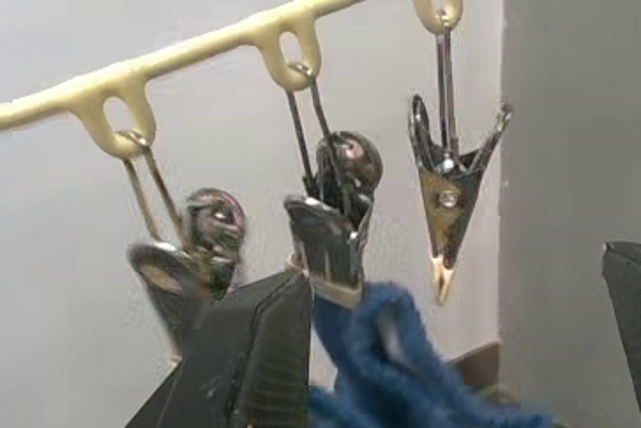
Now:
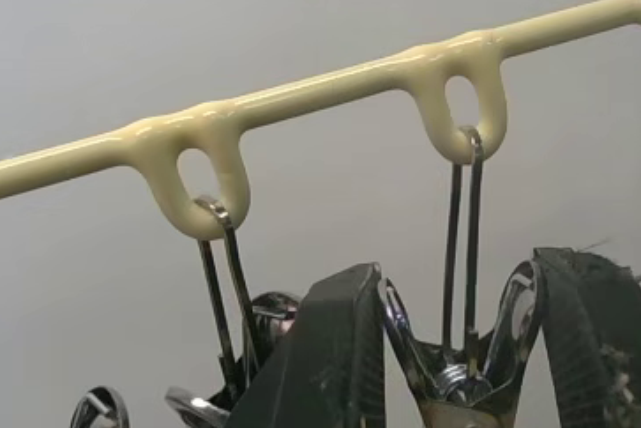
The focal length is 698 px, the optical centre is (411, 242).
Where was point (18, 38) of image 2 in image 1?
out of view
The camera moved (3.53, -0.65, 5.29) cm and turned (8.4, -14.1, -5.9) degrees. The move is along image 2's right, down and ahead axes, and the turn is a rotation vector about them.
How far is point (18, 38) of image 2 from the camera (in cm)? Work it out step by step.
In image 1: out of view, so can't triangulate
Estimated depth: about 55.8 cm
